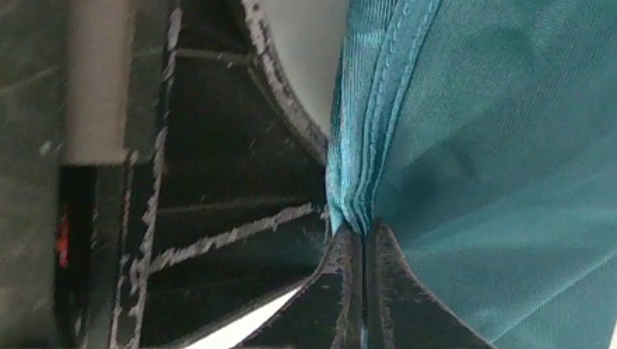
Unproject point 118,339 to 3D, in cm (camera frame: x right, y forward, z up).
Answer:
(-3.4, 11.4, -3.0)

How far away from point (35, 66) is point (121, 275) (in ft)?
0.143

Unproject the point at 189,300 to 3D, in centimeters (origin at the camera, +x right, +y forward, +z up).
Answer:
(-2.5, 13.3, -2.7)

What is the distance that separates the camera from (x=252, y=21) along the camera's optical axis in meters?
0.101

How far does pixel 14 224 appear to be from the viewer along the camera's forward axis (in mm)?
85

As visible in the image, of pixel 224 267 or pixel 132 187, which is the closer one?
pixel 132 187

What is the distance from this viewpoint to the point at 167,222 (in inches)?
4.80

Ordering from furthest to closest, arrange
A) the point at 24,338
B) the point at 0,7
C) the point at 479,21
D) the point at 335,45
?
the point at 335,45
the point at 479,21
the point at 24,338
the point at 0,7

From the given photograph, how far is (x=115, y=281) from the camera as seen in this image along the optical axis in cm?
10.8

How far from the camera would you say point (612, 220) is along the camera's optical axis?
0.465 ft

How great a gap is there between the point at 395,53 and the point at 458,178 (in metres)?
0.034

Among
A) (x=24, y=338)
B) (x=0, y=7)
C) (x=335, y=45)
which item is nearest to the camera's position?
(x=0, y=7)

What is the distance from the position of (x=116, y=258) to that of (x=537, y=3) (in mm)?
102

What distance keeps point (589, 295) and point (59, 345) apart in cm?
12.6

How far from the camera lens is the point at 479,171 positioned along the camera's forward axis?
5.56 inches

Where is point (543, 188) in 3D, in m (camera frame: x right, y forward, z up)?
(0.057, 0.141, -0.003)

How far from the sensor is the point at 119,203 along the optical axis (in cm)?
10.0

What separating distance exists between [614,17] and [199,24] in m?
0.089

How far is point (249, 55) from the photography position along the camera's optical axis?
0.108m

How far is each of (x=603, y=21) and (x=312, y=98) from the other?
0.259 ft

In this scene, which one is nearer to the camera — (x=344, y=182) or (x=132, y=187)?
(x=132, y=187)

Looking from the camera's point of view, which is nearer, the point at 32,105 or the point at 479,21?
the point at 32,105

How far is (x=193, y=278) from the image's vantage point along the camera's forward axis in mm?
133
